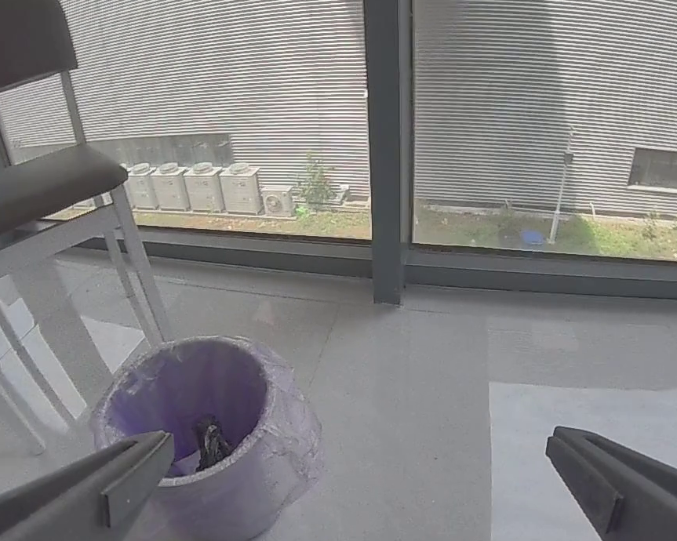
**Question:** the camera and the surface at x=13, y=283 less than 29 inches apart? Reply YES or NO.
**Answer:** NO.

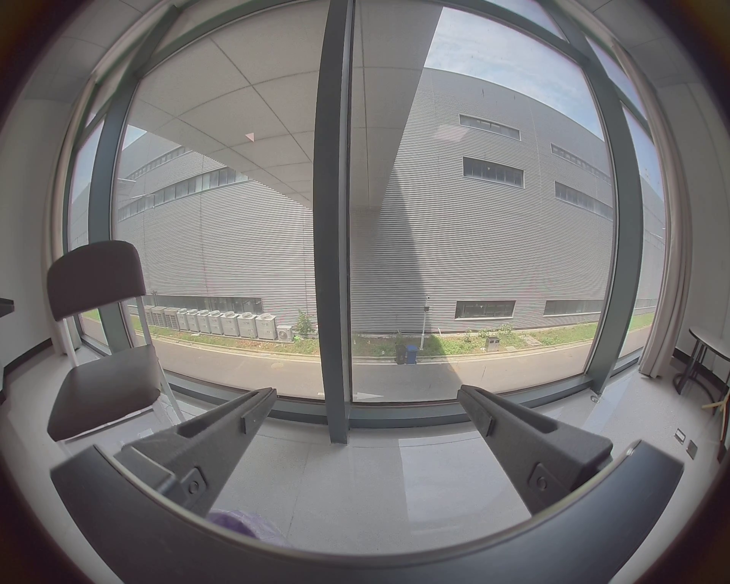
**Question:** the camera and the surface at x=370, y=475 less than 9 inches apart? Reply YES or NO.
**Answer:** NO.

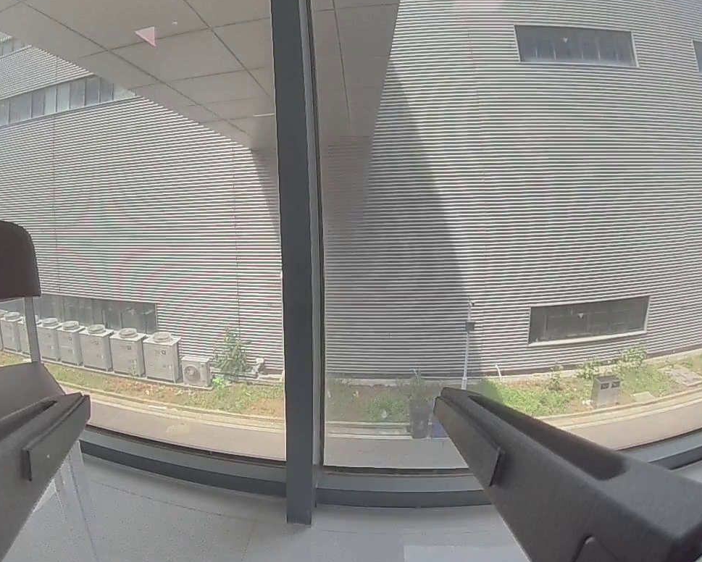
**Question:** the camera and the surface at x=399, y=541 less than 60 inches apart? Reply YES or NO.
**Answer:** YES.

